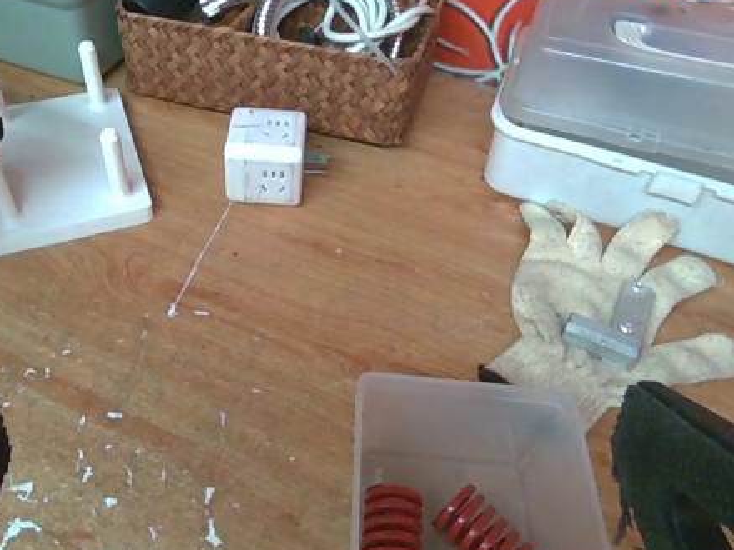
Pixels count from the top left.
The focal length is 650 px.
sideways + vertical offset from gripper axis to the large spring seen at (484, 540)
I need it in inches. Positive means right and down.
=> +3.3, +8.4
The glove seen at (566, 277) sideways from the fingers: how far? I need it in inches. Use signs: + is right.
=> +7.1
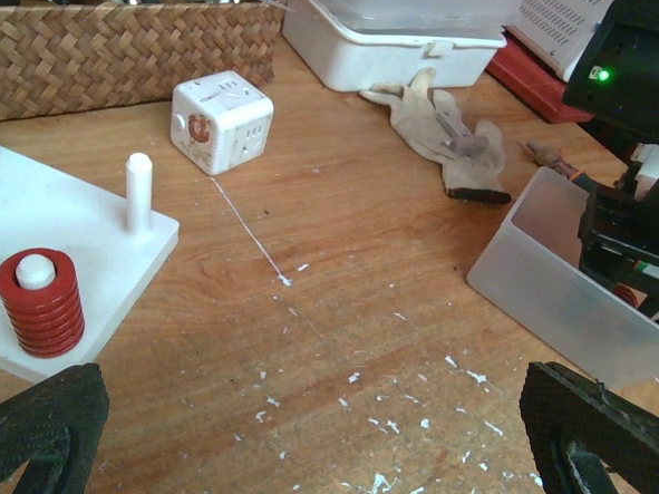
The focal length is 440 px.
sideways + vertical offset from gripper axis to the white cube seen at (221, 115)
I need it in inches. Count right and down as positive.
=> -2.6, -0.5
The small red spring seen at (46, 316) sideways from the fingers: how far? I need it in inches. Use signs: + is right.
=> -4.5
